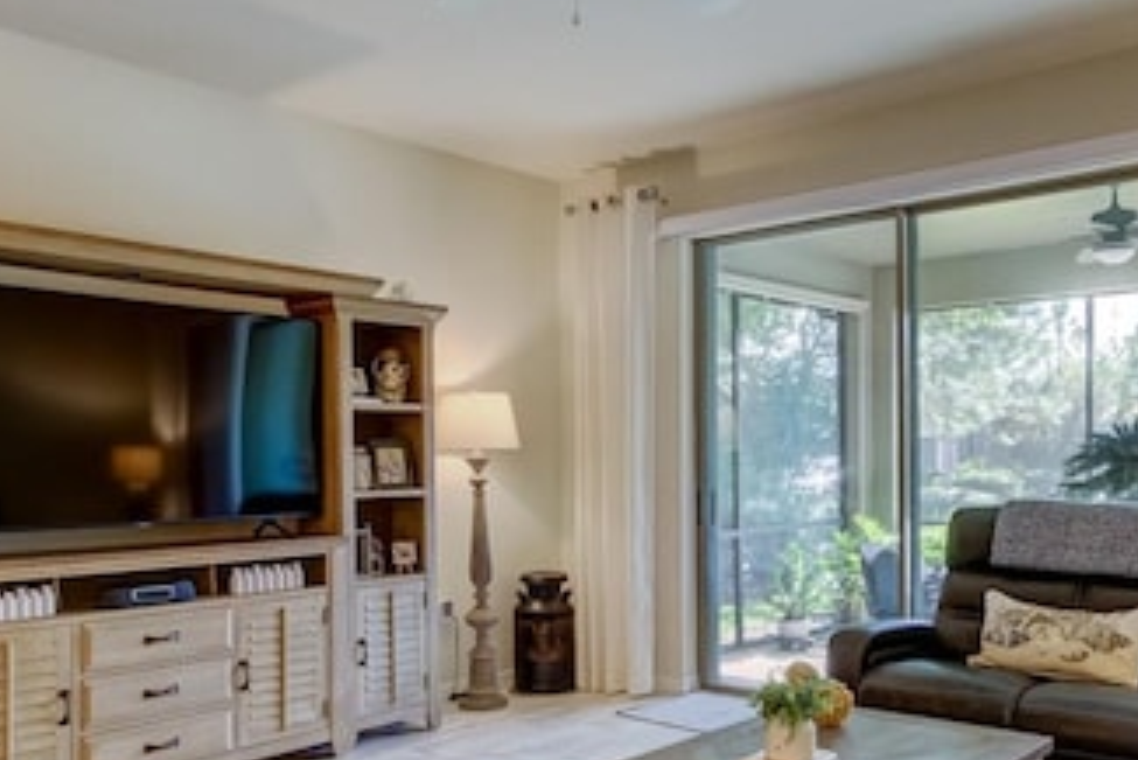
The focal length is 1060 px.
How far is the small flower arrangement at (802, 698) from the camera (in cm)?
237.9
